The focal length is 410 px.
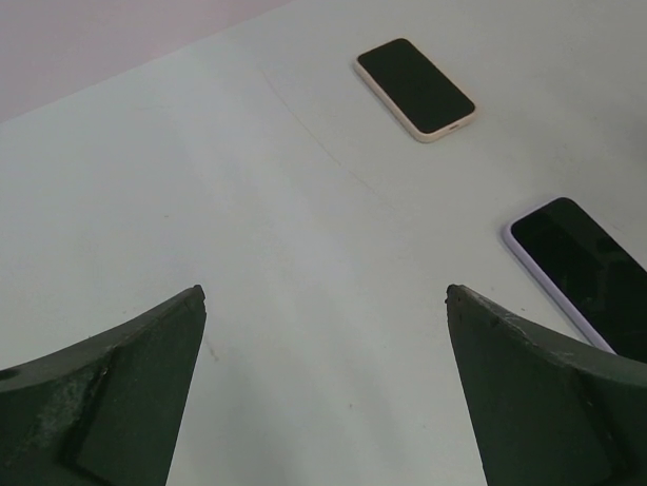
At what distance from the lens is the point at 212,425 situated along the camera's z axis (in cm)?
30.8

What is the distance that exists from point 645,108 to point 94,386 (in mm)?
535

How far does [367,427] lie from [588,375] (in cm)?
25.3

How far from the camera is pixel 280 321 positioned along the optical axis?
1.126ft

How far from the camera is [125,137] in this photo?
1.510 feet

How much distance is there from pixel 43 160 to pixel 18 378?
467mm

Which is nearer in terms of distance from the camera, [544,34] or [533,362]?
[533,362]

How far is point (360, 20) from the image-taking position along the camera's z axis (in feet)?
1.72

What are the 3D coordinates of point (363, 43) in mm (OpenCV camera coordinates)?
(48, -242, 502)

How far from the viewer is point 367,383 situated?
1.026ft

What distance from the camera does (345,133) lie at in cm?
43.7

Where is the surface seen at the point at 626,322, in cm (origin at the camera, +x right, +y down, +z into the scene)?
(23.4, 6.1, 30.8)

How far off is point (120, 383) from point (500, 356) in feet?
0.30

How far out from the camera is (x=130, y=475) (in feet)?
0.32

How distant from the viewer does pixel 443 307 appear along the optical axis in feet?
1.10

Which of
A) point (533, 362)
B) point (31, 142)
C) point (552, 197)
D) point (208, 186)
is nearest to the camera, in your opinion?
point (533, 362)

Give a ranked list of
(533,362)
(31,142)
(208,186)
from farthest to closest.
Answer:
(31,142) → (208,186) → (533,362)

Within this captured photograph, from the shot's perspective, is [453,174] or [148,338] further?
[453,174]

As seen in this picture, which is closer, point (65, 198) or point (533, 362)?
point (533, 362)

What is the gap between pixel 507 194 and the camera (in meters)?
0.38

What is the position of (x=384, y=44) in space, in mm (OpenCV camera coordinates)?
(72, -234, 486)

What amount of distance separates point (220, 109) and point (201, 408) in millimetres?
319

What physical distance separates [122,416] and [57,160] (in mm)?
452
